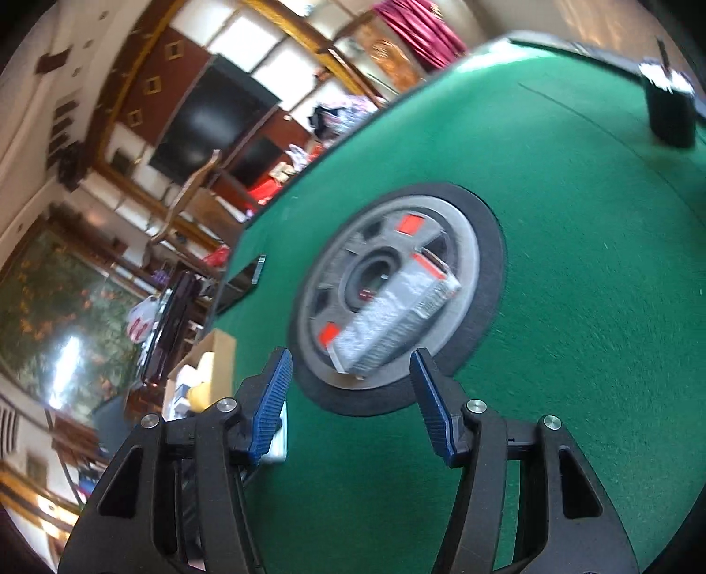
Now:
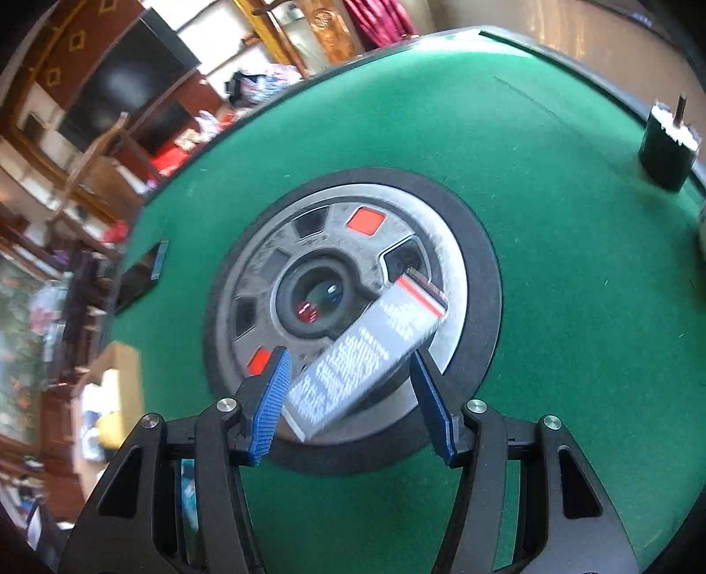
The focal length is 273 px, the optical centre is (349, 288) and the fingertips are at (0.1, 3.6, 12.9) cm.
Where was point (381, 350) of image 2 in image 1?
[399, 303]
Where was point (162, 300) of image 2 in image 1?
[258, 299]
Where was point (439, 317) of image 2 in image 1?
[440, 278]
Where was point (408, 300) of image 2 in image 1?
[420, 268]
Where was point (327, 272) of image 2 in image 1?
[381, 264]
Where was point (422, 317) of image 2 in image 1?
[428, 279]
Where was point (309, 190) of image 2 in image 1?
[372, 205]
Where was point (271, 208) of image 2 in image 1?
[345, 221]
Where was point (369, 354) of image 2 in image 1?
[389, 305]
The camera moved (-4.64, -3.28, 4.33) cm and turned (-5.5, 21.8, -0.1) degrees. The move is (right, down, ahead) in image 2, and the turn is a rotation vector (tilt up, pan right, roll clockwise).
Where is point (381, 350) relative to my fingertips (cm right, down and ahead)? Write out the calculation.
Match in image 1: (399, 303)
Lens distortion: small
With the camera's turn undone = (399, 303) rotated by (5.5, -21.8, 0.1) degrees = (294, 276)
Disparity in x = 294 - 381 = -87 px
Pixels from centre = 294 - 349 = -55 px
Depth = (focal length * move right - pixels from centre * move ahead) / disparity = (273 * (-4.64) - (-55) * 4.33) / (-87) = (-1266.72 - (-238.15)) / (-87) = -1028.57 / (-87) = 11.8 cm
Right of the camera = (x - centre x) * depth / focal length = (381 - 349) * 11.8 / 273 = 1.4 cm
Down from the camera = (y - centre y) * depth / focal length = (350 - 288) * 11.8 / 273 = 2.7 cm
Offset = (right, down, depth) - fingertips = (1.4, 2.7, 11.8) - (0.1, 3.6, 12.9) = (1.3, -0.9, -1.1) cm
If I closed now, would that point be between the fingertips? maybe
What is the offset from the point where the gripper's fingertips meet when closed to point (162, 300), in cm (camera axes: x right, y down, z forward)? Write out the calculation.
Match in image 1: (258, 299)
Lens distortion: too large to triangulate
Depth by eye: about 26.5 cm
Right of the camera: about -22.0 cm
Down from the camera: about 1.5 cm
Offset = (right, down, depth) - fingertips = (-22.0, 1.5, 26.5) - (0.1, 3.6, 12.9) = (-22.1, -2.1, 13.6) cm
If I closed now, would that point be between the fingertips? no
